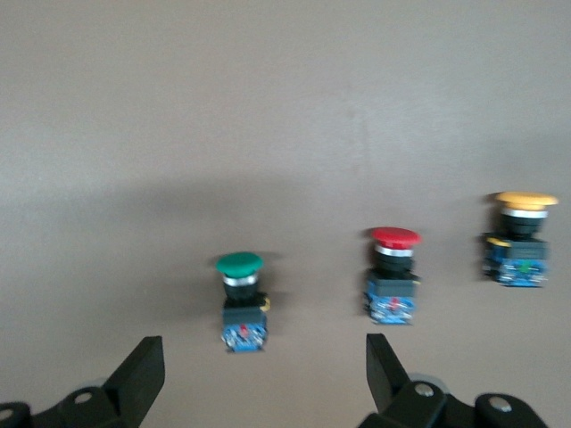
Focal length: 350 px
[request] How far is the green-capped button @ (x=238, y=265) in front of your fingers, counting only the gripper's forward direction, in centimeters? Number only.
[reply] 11.5
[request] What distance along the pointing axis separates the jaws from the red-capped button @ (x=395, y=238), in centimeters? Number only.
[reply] 11.4
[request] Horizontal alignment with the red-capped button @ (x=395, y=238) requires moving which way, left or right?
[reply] right
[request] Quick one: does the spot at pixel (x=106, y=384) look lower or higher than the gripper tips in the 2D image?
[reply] lower
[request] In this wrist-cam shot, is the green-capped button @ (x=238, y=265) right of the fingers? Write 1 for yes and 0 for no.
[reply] 0
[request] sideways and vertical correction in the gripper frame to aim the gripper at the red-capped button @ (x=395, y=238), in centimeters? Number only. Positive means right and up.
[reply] [9.8, 2.8]
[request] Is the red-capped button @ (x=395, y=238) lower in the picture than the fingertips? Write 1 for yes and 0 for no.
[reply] 0
